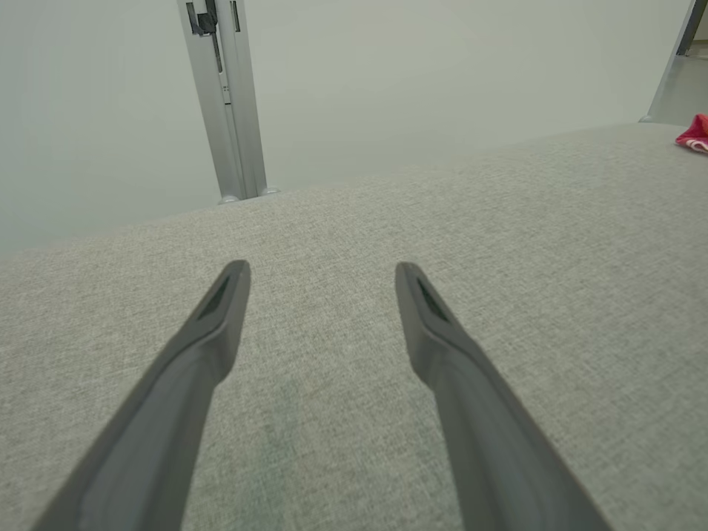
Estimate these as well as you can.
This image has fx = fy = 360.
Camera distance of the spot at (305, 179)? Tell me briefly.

Around 611 millimeters.

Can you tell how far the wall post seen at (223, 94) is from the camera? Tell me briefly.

Its depth is about 482 millimeters.

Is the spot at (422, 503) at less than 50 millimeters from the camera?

No.

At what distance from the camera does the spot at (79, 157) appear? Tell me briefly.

Maybe 440 millimeters.

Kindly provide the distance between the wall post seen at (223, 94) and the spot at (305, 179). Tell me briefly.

Looks like 188 millimeters.

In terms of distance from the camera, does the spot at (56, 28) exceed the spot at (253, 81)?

No.

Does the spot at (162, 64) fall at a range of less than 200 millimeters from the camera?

No.

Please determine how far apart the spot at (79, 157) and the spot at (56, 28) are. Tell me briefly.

Straight line: 155 millimeters.

